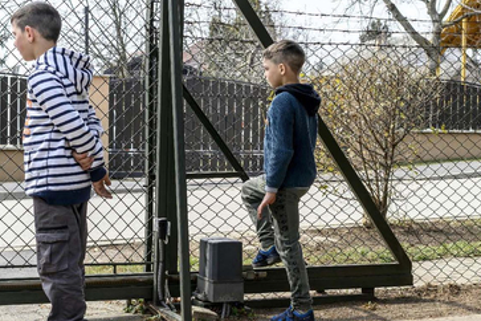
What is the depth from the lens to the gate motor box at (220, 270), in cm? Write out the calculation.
Opposite edges: (220, 237), (220, 303)
True size across the view ~ 37.2 cm
Apparent size = 303 - 237 = 66 px
Focal length ~ 860 px
Distance from the camera = focal length * true size / apparent size = 860 * 37.2 / 66 = 484.7 cm
